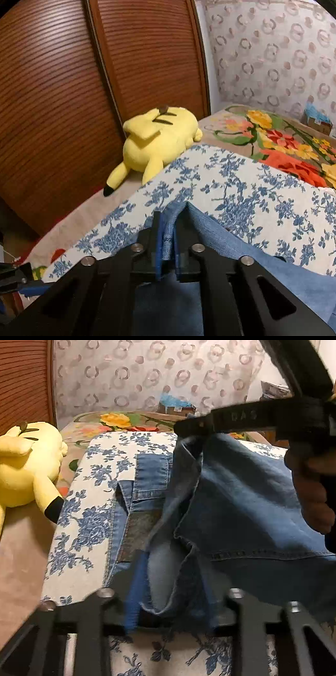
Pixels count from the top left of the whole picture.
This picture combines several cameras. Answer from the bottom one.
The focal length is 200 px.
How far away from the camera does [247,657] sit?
44 mm

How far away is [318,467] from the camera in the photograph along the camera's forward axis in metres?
0.100

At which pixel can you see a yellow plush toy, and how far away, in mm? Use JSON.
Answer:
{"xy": [22, 463], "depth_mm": 402}

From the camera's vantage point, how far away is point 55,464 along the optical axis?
1.728 feet

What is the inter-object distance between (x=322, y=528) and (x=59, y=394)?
2.263 m

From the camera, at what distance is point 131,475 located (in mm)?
299

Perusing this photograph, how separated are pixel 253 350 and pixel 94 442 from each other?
7.279 feet

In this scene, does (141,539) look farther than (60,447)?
No

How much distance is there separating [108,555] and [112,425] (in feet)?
3.440

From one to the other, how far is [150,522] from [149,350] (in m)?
1.989

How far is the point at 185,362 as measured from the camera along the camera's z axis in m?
1.593

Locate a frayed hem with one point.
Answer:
[169,581]

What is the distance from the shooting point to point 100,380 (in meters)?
1.585

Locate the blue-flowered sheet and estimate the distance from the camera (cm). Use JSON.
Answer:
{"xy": [86, 517], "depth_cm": 22.7}

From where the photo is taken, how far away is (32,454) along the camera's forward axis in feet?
1.474

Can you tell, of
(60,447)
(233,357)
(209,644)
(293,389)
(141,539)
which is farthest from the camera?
(233,357)

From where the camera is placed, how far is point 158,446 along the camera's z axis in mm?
382

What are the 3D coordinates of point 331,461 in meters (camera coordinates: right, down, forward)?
(0.105, -0.030, 0.092)

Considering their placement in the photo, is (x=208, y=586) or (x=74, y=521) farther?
(x=74, y=521)

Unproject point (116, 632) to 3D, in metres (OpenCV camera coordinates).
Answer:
(-0.020, 0.049, 0.064)
